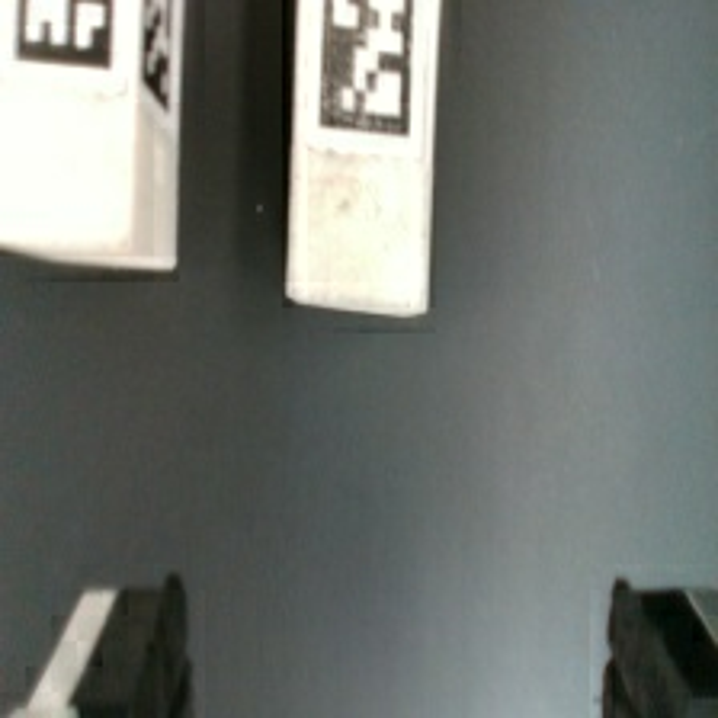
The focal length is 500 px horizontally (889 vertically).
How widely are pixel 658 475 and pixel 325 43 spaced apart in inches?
4.51

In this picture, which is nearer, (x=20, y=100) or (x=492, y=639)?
(x=20, y=100)

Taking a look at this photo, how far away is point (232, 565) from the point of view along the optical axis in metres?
0.136

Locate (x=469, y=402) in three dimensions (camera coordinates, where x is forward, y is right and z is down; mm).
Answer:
(140, 29, 8)

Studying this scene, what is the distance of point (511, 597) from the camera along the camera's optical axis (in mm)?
141

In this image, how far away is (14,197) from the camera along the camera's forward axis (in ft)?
0.334

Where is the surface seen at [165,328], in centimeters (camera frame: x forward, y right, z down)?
(13.4, -5.3, -0.4)

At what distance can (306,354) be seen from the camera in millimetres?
137

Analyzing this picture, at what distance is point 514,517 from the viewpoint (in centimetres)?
14.1

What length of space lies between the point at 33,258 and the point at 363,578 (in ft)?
0.322

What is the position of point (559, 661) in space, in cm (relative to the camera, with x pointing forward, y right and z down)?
(14.2, 5.4, 4.8)

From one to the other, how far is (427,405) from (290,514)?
0.041 m

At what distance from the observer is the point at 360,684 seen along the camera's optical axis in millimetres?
138

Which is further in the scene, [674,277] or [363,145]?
[674,277]

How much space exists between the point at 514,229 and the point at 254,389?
75mm

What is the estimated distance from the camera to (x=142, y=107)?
109 millimetres

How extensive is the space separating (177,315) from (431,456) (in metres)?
0.071

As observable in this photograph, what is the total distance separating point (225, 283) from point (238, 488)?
0.031m

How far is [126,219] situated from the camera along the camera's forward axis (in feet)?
0.342

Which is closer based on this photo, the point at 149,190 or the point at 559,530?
the point at 149,190

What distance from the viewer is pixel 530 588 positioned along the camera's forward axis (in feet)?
0.464
